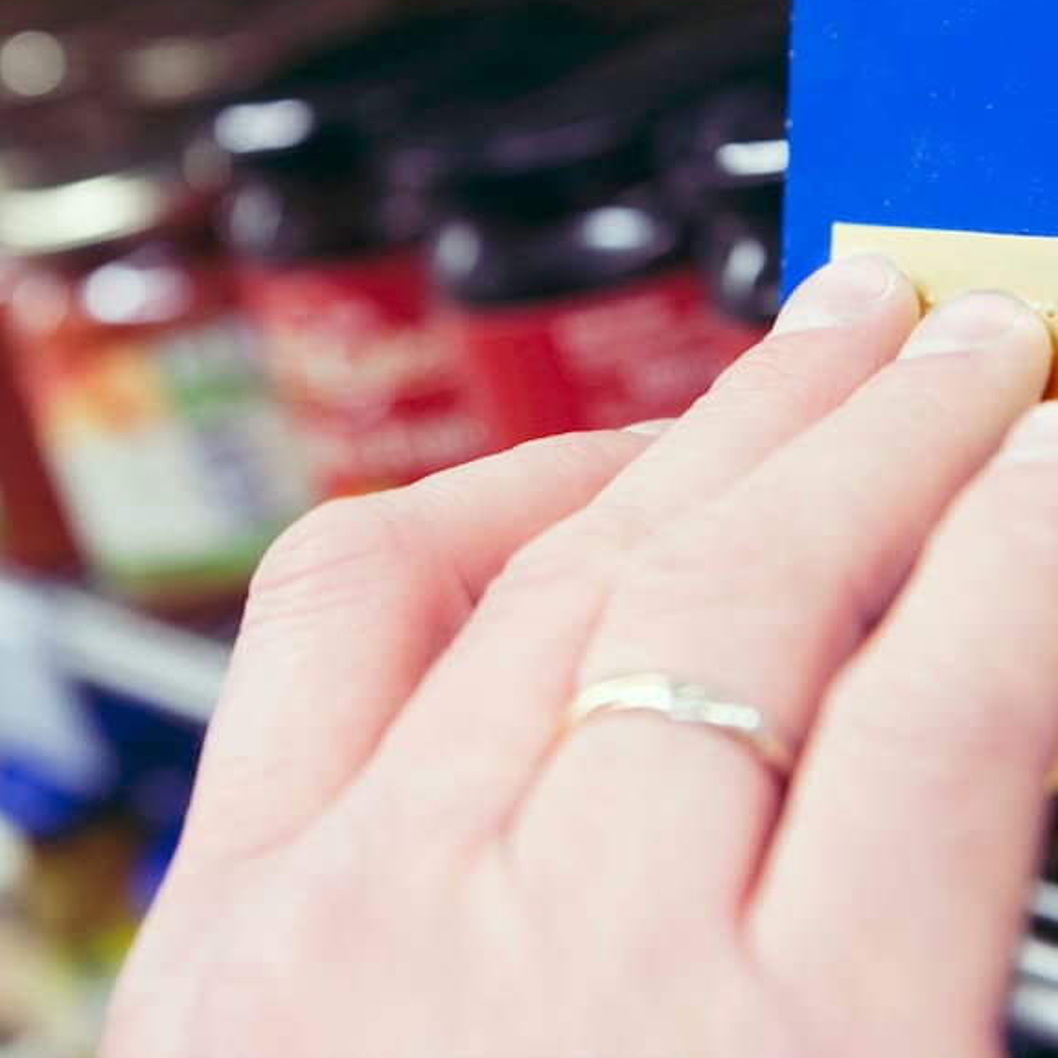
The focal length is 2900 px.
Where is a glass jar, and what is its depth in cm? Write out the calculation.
Location: (365, 234)
Endpoints: (324, 492), (407, 24)
Size in the image = √((407 − 324)² + (492 − 24)²) = 475 px
True size ≈ 9.5 cm
Distance from the camera = focal length × true size ÷ size in the image = 2900 × 9.5 ÷ 475 = 58.0 cm
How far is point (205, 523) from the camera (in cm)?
64.6
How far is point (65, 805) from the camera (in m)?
0.79
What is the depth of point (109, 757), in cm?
78.7
